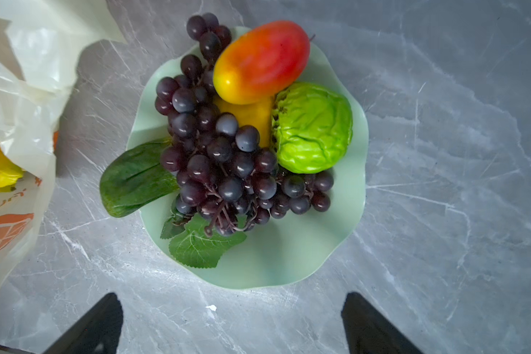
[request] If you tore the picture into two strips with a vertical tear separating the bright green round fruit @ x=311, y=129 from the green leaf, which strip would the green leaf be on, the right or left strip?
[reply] left
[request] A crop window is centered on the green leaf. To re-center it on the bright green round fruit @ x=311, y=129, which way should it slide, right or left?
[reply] right
